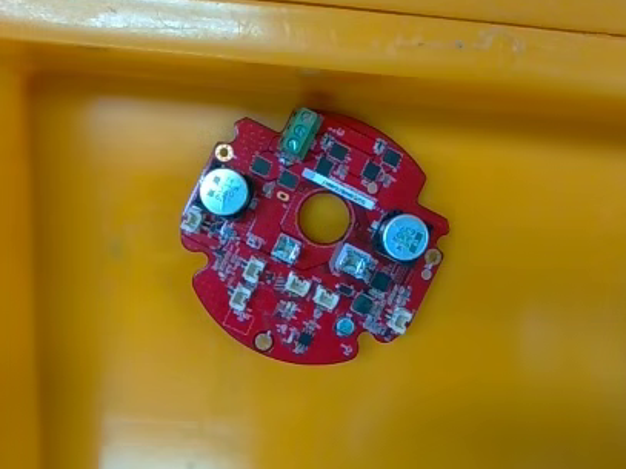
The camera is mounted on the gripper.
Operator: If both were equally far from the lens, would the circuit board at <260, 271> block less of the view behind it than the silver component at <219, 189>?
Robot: No
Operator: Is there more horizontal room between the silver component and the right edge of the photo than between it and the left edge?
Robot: Yes
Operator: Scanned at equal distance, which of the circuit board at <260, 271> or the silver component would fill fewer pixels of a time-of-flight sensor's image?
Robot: The silver component
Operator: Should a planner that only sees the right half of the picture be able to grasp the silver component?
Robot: No
